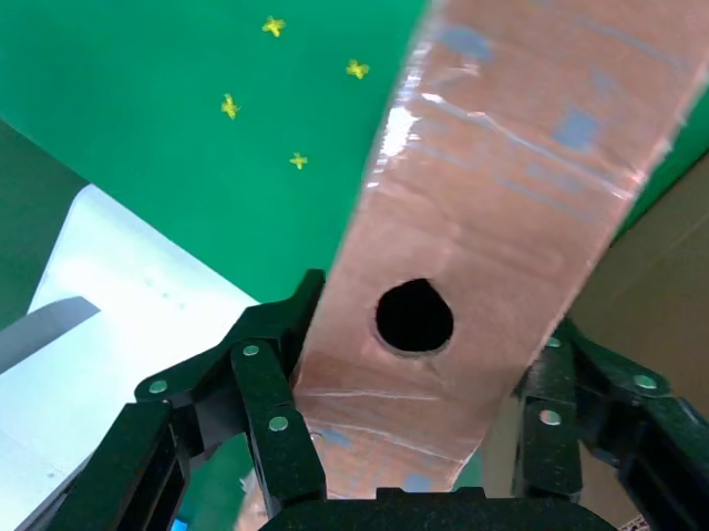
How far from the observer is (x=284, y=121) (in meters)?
0.357

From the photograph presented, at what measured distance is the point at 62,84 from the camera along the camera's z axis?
0.389 meters

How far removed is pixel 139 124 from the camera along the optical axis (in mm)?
387

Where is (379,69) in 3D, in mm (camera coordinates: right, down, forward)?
(17, -132, 325)

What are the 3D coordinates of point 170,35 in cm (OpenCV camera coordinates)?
(-13.2, -16.5, 35.1)

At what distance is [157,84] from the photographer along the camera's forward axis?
368 mm

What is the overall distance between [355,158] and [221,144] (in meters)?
0.106

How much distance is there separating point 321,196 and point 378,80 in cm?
9.5

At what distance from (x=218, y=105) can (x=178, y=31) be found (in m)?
0.055

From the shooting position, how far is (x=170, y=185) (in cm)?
40.2

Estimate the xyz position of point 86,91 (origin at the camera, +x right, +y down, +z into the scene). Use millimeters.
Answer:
(-209, -137, 386)

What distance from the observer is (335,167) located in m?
0.362

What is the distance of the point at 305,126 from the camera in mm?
355

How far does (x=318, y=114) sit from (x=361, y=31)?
0.063 metres

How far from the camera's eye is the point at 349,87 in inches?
13.20

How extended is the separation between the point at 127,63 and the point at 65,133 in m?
0.090

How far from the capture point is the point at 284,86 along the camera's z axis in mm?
346

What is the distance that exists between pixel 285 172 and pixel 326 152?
3.7 centimetres
